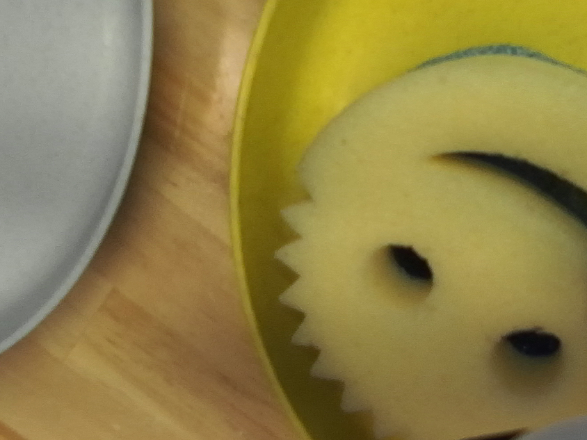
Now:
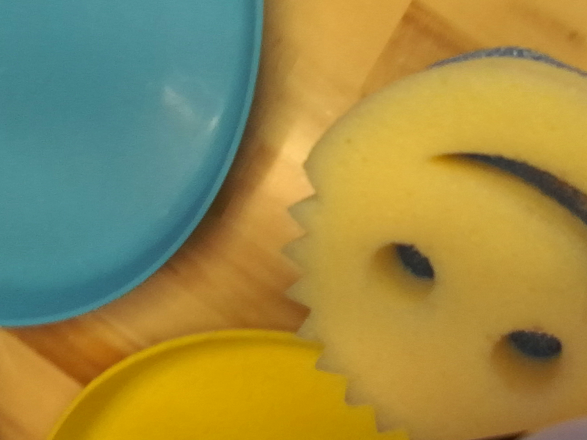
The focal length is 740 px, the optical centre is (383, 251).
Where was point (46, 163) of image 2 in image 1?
out of view
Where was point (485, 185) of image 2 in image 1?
moved
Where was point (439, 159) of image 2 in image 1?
moved
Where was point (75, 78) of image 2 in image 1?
out of view
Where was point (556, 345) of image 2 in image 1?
moved
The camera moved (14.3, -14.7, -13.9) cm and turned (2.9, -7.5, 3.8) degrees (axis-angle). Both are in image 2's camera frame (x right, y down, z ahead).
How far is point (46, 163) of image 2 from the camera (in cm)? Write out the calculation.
In image 1: out of view, so can't triangulate
Estimated depth ≈ 29.6 cm
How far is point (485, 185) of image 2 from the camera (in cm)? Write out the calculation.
In image 1: it moved, so can't triangulate
Estimated depth ≈ 15.7 cm
